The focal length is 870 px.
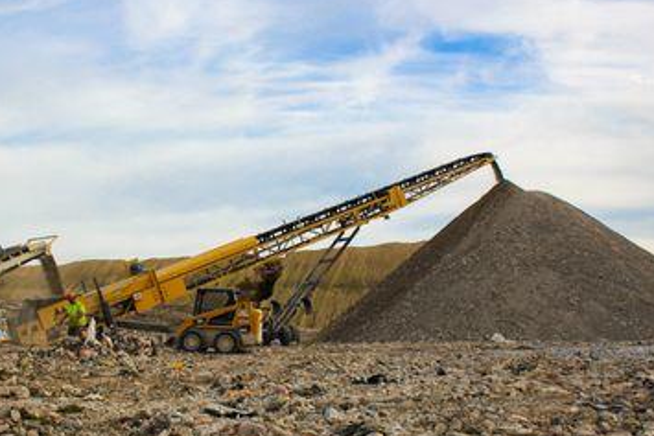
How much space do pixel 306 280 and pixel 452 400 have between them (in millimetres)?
11301

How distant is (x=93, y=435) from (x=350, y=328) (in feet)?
49.3

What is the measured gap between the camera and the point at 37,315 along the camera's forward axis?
17.9 metres

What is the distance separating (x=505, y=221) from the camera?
24.0 m

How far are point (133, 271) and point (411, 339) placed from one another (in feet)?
21.9

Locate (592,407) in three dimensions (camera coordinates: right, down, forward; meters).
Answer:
(2.73, 1.97, 9.14)

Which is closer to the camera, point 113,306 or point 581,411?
point 581,411

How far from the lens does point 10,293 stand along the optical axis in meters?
23.8

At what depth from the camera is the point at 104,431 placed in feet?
25.5

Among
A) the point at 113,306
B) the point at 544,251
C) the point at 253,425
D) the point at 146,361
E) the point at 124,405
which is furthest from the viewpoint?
the point at 544,251

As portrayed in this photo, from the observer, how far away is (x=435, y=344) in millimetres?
18853

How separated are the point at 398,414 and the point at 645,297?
14.7 m

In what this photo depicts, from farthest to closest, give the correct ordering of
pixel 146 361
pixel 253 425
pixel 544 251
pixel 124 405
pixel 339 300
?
1. pixel 339 300
2. pixel 544 251
3. pixel 146 361
4. pixel 124 405
5. pixel 253 425

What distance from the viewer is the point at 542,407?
363 inches

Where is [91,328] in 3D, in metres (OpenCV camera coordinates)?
(-4.59, 2.15, 16.50)

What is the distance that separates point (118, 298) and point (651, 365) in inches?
451

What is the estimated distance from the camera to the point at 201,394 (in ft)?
34.7

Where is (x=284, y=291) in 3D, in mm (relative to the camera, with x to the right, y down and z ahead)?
(-2425, 4217, 49348)

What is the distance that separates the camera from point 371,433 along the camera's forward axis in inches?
295

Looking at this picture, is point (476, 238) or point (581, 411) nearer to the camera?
point (581, 411)

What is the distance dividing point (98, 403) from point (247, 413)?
1928mm

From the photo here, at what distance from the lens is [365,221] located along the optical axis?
21.9m

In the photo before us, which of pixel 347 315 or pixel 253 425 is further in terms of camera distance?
pixel 347 315
